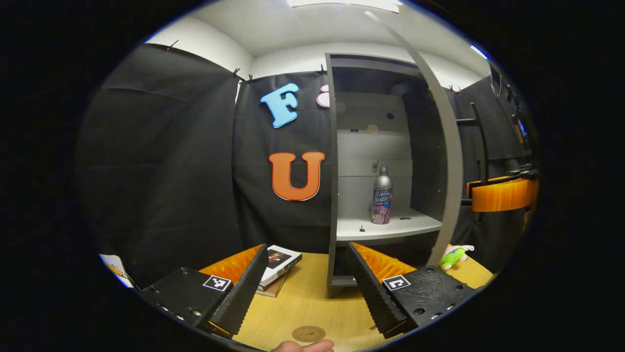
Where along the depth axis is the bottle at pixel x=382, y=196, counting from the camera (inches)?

Its depth is about 17.3 in.

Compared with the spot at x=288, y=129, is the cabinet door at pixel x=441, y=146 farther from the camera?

no

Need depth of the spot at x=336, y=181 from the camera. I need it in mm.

I'd estimate 347 mm.

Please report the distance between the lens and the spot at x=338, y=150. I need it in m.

Close to 0.636 m.

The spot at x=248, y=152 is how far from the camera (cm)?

That's 86.5 cm.

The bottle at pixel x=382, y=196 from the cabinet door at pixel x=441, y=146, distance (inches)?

Just about 11.0 in.

